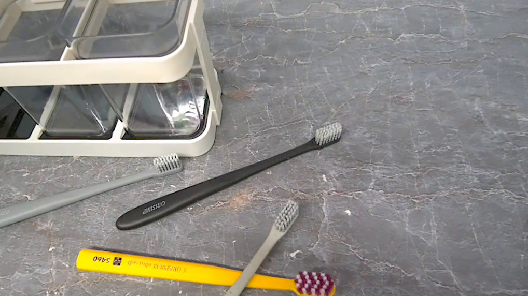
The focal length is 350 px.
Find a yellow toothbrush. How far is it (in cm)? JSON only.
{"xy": [162, 269], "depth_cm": 23.9}
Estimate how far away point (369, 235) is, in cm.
23.8
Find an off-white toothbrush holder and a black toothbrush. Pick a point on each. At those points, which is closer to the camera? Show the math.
Off-white toothbrush holder: pixel (54, 66), depth ~ 22.4 cm
Black toothbrush: pixel (226, 182), depth ~ 27.1 cm
Compare the depths: 22.4 < 27.1
Answer: off-white toothbrush holder
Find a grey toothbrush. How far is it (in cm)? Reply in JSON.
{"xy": [74, 197], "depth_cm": 28.5}
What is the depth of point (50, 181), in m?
0.303
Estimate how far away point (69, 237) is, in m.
0.273
